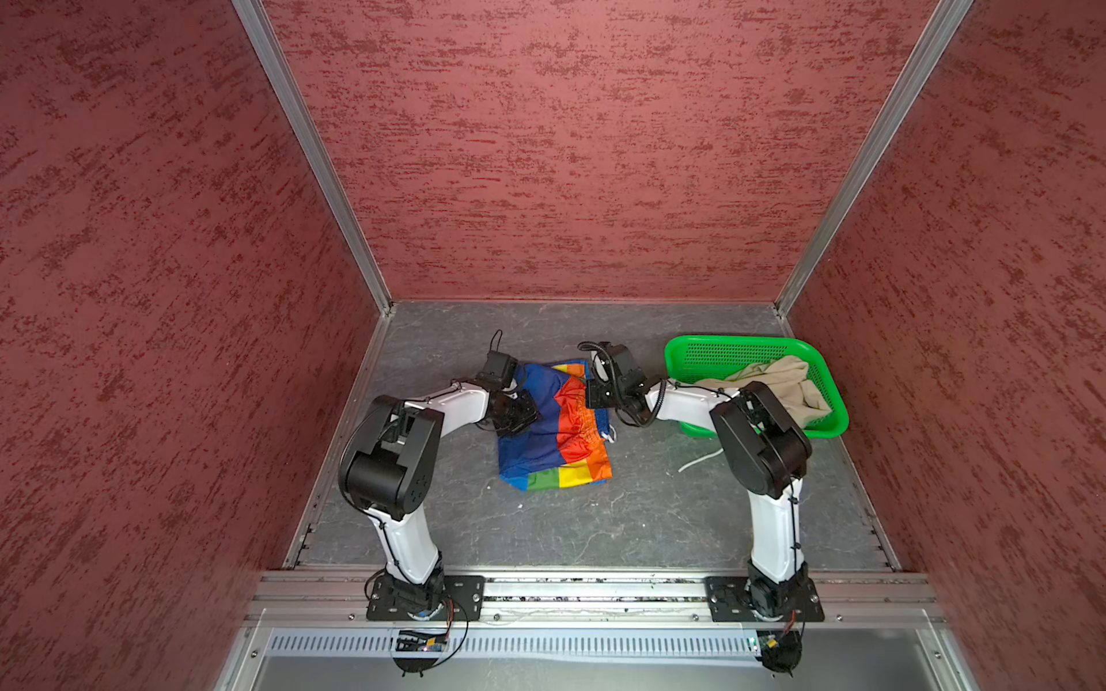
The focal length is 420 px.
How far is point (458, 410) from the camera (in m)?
0.643
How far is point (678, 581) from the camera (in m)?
0.791
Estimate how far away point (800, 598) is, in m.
0.758
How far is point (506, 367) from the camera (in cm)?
81.9
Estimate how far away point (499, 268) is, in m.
1.178
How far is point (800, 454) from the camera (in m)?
0.552
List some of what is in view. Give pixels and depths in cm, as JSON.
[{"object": "white perforated vent strip", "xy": [512, 644], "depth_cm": 71.3}, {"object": "aluminium front rail", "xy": [278, 596], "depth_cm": 77.2}]
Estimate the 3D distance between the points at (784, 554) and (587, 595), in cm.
35.8
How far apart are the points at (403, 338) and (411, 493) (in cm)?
74.3
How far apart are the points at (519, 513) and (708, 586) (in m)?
0.379
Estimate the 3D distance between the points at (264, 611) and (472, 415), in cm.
52.5
